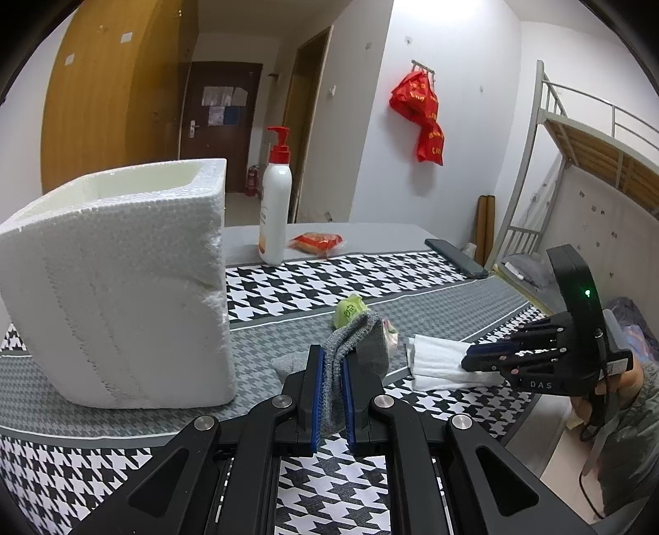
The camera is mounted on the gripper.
depth reading for point (x=295, y=423) ... 0.071 m
the grey sock located at (x=371, y=341) distance from viewpoint ... 0.115 m
farthest of point (x=387, y=164) and point (x=280, y=139) ... point (x=387, y=164)
point (x=439, y=276) camera distance ... 0.438 m
point (x=526, y=265) z distance from camera ... 1.303 m
point (x=364, y=396) depth from viewpoint ... 0.081 m
